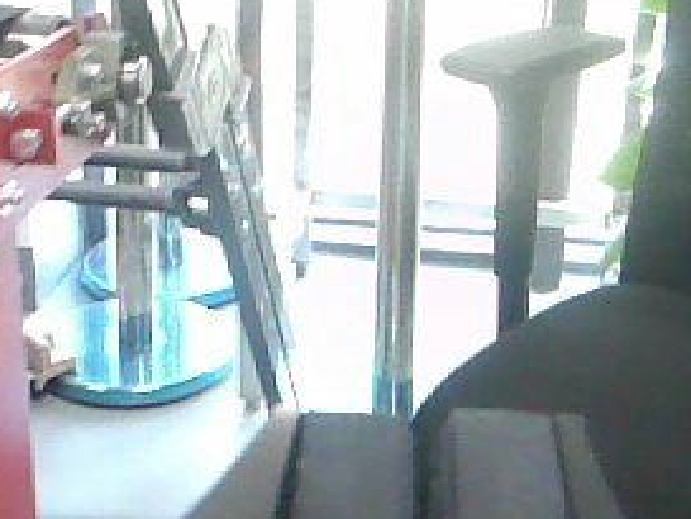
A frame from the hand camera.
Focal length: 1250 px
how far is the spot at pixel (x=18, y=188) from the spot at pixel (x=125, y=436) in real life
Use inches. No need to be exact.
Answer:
Just about 44 in.
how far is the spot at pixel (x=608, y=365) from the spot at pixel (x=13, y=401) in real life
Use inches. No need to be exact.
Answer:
Just about 20 in.
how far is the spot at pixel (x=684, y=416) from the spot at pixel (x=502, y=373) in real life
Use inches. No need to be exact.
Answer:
Just about 6 in.
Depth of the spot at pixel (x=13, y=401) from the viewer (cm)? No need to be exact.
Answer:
81 cm.
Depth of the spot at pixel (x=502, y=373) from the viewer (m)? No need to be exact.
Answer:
The camera is 1.05 m from the spot at pixel (x=502, y=373).
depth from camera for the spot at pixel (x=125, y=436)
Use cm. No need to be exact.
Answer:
Roughly 180 cm from the viewpoint.
